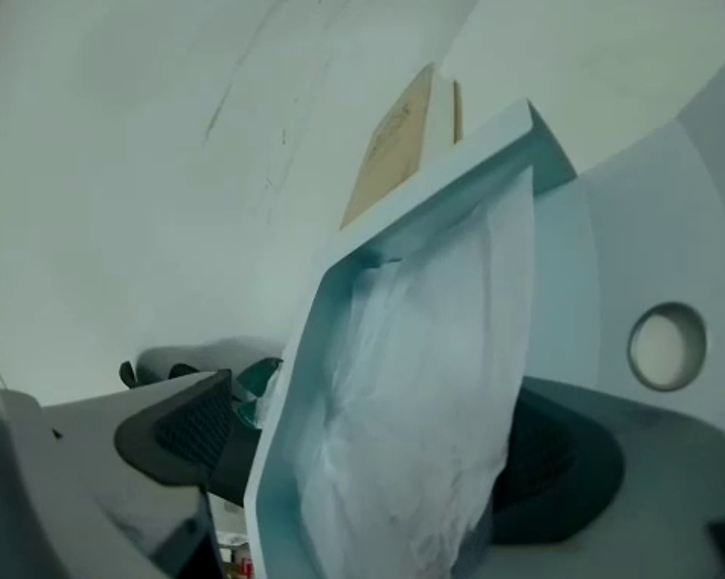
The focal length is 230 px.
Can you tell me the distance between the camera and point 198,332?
0.49 metres

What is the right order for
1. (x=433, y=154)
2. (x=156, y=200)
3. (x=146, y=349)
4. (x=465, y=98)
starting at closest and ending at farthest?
(x=433, y=154) → (x=465, y=98) → (x=156, y=200) → (x=146, y=349)

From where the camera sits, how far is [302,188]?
0.39 metres

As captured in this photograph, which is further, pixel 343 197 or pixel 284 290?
pixel 284 290

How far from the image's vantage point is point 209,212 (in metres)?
0.37

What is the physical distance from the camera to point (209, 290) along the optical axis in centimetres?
44.7

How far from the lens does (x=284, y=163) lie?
1.198 feet

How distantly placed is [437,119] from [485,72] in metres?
0.13

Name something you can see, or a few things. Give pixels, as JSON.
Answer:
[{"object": "sheet", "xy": [430, 404]}]

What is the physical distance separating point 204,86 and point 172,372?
0.61 meters

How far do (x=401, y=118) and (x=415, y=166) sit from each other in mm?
126

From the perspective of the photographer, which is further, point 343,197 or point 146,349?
point 146,349

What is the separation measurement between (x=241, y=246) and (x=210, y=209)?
9.4cm

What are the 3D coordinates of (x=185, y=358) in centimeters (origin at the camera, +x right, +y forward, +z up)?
(-47.0, 51.2, -19.6)

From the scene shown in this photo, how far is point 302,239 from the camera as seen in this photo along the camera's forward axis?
17.31 inches

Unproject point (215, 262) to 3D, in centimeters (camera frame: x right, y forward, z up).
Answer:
(-30.5, 42.2, 5.1)

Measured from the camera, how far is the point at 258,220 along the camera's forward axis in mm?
403

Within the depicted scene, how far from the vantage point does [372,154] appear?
11.16 inches
